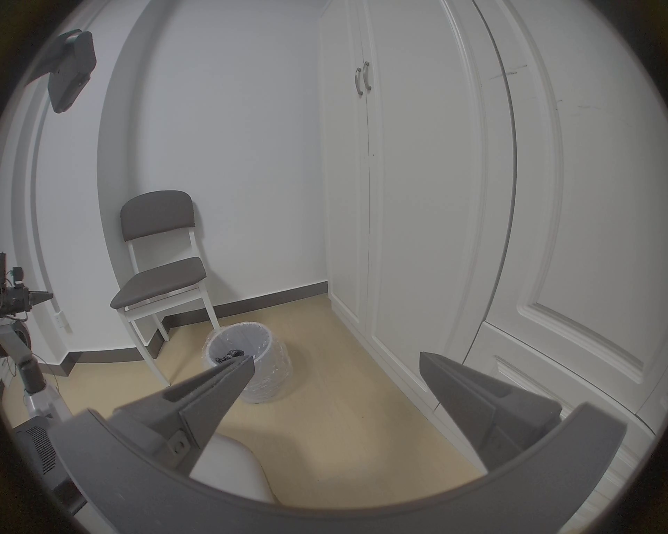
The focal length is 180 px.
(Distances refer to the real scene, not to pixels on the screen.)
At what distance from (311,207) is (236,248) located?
513 millimetres

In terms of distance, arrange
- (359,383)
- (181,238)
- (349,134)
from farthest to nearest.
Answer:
(181,238), (359,383), (349,134)

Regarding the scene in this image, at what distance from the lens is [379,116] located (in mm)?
402

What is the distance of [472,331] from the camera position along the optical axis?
0.300 meters

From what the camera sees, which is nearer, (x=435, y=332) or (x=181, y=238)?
(x=435, y=332)

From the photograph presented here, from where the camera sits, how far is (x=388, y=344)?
60.0cm

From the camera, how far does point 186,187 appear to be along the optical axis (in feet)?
2.389

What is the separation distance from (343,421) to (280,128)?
1.383m

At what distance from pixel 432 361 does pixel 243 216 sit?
1.064m

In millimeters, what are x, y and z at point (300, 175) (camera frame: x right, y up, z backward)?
(-196, 547, -977)

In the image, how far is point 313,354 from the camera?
78.8 centimetres

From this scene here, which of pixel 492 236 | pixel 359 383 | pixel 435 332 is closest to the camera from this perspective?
pixel 492 236

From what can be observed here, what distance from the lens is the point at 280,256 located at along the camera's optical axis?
3.596 ft

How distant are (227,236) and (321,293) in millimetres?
746

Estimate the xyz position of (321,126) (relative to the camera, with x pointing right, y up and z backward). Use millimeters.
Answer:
(-57, 668, -715)

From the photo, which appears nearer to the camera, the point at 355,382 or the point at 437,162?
the point at 437,162

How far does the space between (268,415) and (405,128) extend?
37.38 inches

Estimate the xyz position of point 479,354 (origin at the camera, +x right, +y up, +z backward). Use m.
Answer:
(0.295, -0.175, -0.280)

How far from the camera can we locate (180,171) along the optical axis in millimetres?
684

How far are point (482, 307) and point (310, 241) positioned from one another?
1.005 metres

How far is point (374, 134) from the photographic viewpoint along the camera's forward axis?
1.442 ft

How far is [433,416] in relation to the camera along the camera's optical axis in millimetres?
433

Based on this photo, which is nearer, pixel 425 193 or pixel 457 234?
pixel 457 234
